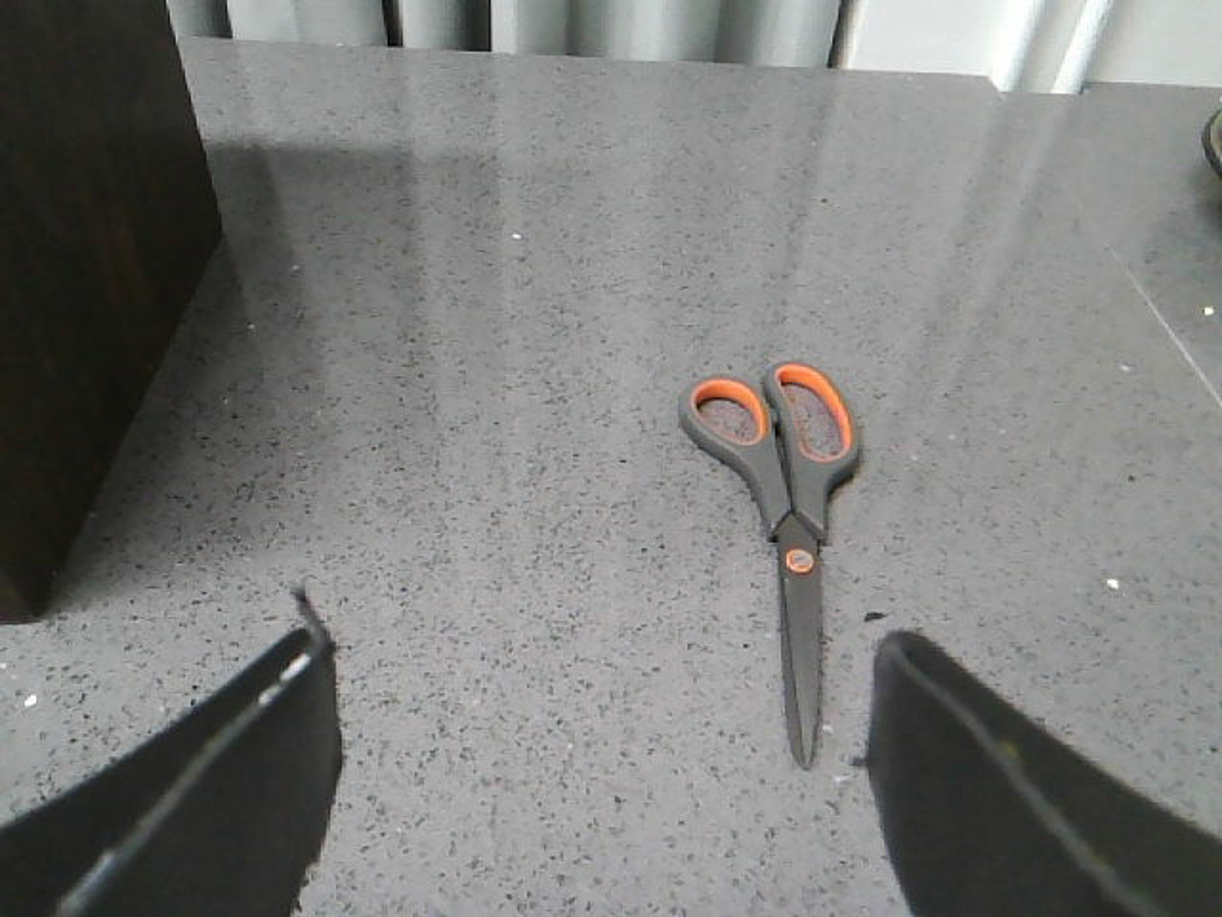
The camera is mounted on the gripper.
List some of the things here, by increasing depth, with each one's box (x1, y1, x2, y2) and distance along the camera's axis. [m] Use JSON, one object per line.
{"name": "dark brown wooden box", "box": [0, 0, 220, 621], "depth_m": 0.367}
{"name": "gray and orange scissors", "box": [680, 363, 859, 768], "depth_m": 0.397}

